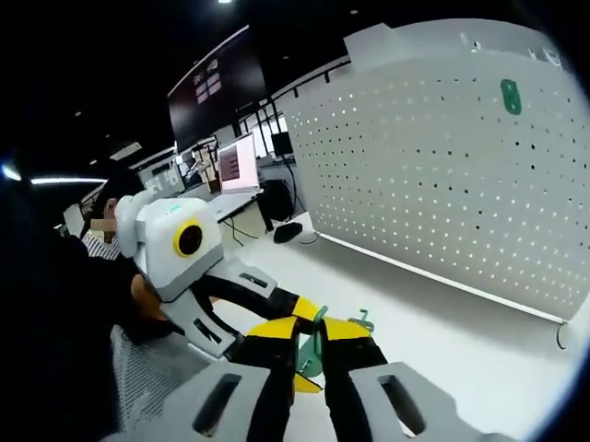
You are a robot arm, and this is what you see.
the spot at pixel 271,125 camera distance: 4.781 m.
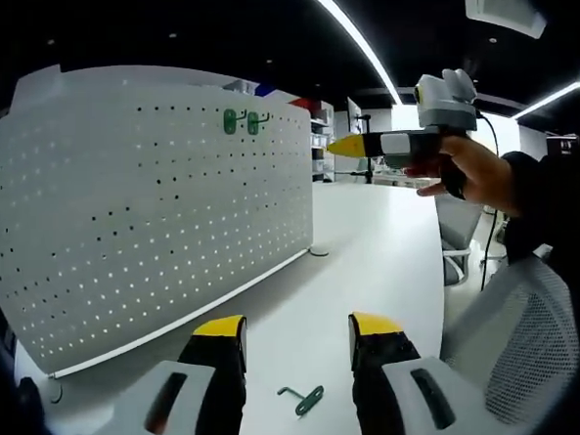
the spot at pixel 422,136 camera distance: 0.164 m.
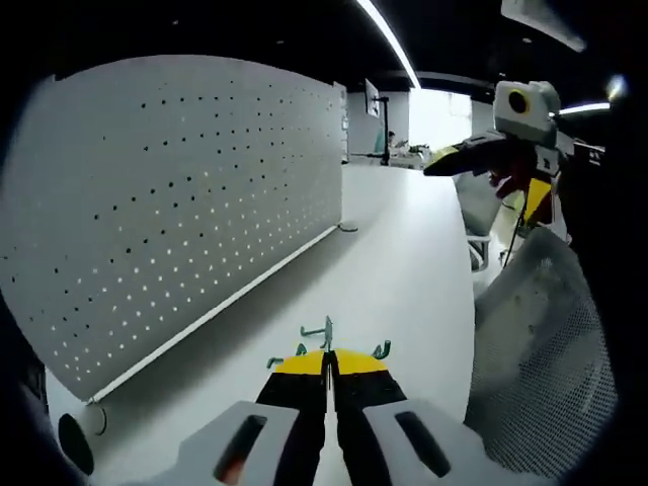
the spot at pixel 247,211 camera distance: 0.314 m.
